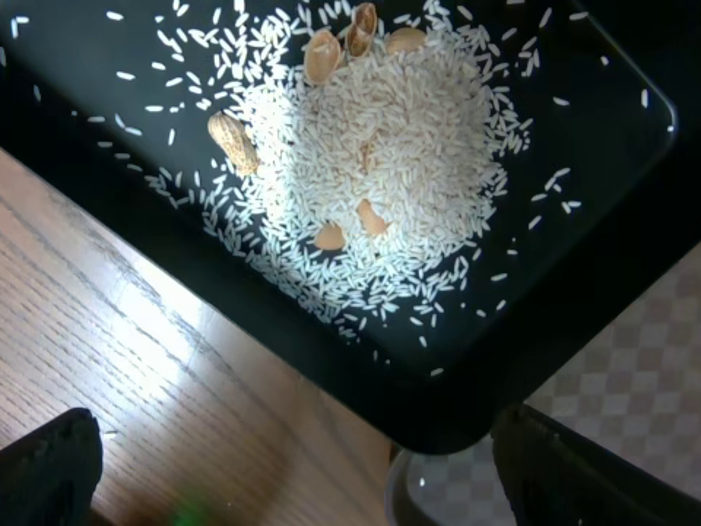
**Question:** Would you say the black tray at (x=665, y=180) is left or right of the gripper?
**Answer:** right

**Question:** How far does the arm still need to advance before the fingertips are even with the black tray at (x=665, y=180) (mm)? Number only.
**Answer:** 121

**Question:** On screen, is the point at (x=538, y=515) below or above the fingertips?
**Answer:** below

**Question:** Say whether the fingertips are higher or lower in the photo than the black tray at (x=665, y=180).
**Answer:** lower

